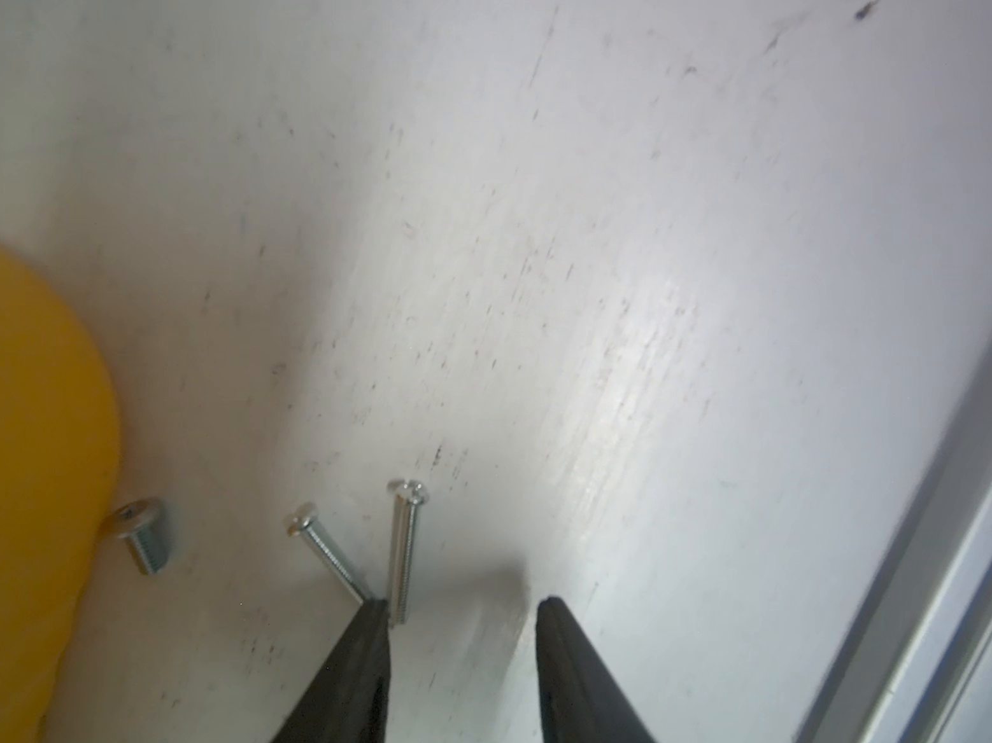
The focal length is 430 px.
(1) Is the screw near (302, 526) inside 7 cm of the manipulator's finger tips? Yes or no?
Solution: Yes.
